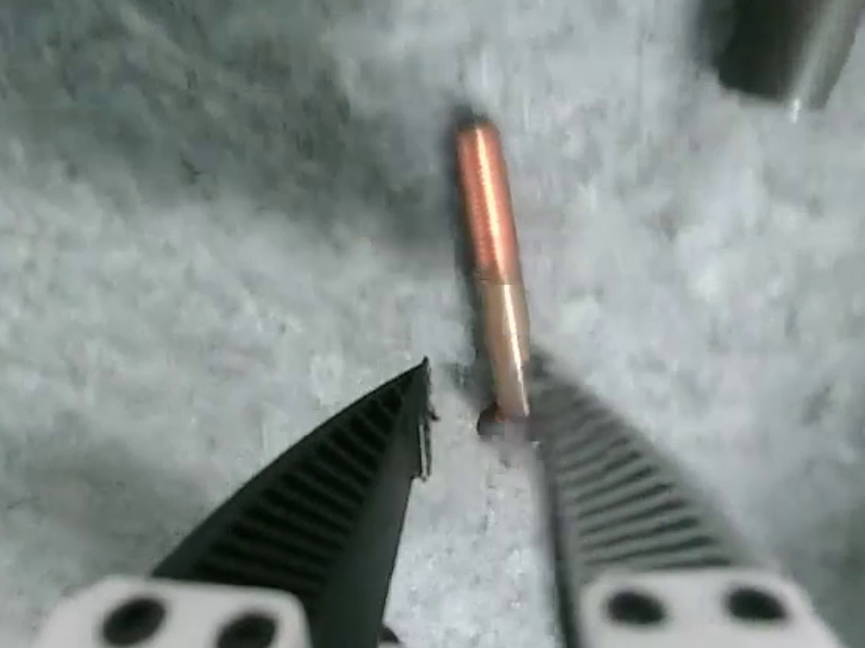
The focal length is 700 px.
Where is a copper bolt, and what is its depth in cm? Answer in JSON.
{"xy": [480, 155], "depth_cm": 13.4}
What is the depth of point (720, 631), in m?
0.07
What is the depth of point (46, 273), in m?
0.15
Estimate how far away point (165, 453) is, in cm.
17.4
